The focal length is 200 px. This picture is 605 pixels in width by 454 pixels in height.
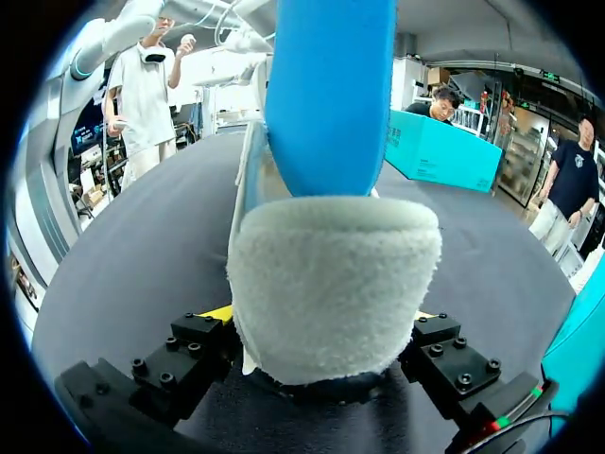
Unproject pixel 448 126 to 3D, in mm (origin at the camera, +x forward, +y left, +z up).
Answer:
(296, -267, 217)

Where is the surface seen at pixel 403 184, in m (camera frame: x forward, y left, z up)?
(0.346, -0.163, 0.091)

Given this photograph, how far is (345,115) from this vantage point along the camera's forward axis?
0.184ft

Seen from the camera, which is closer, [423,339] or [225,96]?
[423,339]

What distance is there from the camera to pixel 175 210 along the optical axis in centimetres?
23.1

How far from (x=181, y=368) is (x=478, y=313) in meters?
0.216

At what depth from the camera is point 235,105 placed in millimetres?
3260

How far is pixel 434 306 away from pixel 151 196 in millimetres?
444

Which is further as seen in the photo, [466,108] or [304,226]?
[466,108]

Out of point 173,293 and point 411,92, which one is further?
point 411,92

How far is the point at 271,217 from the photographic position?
1.80 inches

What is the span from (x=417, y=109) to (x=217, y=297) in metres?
1.750

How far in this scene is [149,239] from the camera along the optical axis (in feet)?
0.585

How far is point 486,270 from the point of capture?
17.2 centimetres

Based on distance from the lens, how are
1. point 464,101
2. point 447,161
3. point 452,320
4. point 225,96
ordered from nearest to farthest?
point 452,320, point 447,161, point 464,101, point 225,96

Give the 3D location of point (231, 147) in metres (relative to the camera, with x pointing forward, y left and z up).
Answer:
(0.518, 0.259, 0.258)

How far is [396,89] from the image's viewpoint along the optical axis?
3.431 metres

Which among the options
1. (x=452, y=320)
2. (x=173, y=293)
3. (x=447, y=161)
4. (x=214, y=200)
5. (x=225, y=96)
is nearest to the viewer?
(x=452, y=320)

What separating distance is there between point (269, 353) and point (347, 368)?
2.6cm

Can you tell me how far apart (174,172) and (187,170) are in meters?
0.040

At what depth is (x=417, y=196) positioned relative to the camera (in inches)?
12.37

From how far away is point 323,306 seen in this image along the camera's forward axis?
0.156ft

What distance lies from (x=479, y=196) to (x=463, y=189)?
52 millimetres
